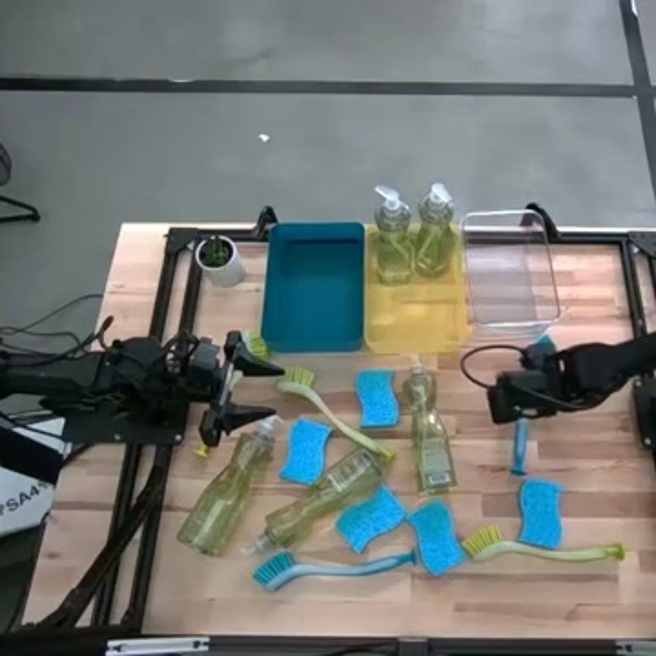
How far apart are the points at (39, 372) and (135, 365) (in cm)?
19.1
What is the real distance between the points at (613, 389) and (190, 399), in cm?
60.7
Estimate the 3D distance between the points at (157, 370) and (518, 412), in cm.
55.2
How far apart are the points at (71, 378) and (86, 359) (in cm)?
3.3
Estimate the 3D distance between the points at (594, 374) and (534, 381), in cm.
8.9
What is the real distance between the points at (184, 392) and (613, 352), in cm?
61.1
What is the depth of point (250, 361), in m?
0.903
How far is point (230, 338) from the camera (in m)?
0.908
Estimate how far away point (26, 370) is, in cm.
85.6
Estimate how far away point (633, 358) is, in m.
0.750
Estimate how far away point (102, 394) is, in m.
0.840
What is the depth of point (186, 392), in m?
0.858
